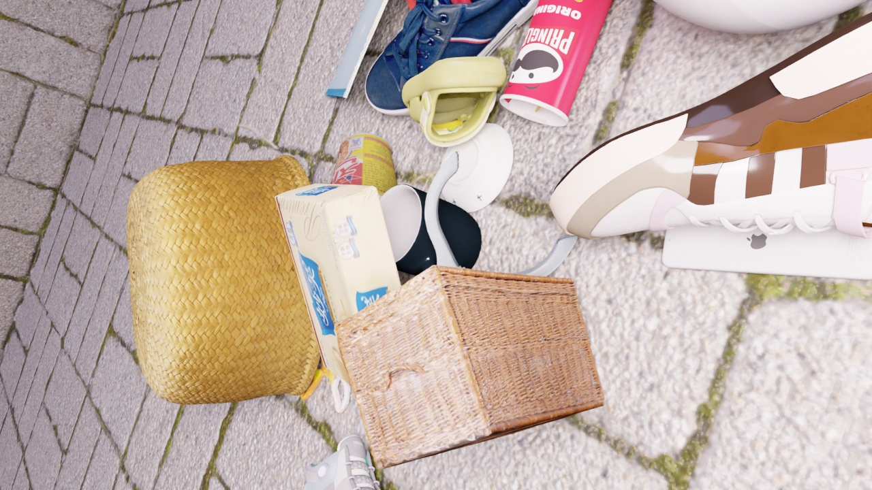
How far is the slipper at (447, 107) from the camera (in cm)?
65.3
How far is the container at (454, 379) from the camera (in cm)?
49.1
